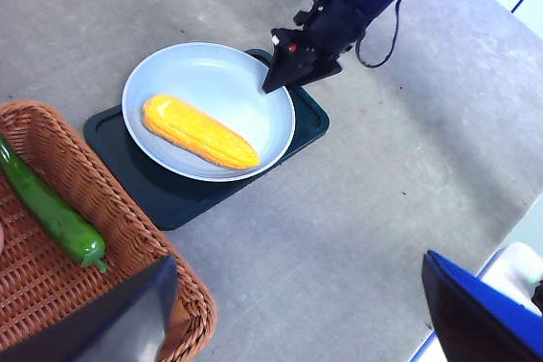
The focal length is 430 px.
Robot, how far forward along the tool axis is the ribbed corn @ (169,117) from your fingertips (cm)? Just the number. 37.5
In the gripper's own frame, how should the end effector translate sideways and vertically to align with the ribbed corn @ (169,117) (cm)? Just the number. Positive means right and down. [-15.0, 5.6]
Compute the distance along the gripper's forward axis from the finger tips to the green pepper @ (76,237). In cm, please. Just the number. 23.3
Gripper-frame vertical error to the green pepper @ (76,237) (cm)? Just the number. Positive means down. 12.8
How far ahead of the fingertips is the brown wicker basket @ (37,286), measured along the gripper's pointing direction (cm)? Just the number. 22.0
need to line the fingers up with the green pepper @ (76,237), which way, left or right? left
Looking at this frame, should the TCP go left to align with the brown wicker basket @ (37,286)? Yes
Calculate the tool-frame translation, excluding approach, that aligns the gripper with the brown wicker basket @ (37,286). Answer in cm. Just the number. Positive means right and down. [-23.6, 17.1]
